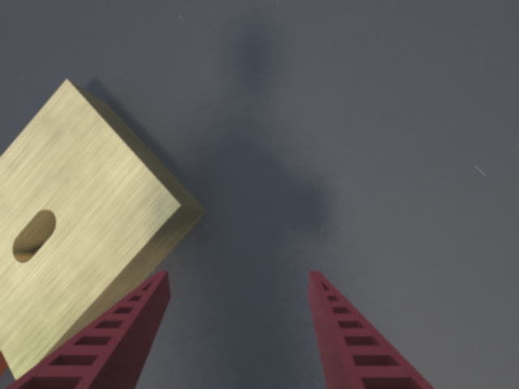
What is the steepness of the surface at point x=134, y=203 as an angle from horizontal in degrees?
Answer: 0
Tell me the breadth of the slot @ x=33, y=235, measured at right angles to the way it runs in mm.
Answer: 24
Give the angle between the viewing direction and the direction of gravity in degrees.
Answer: 17
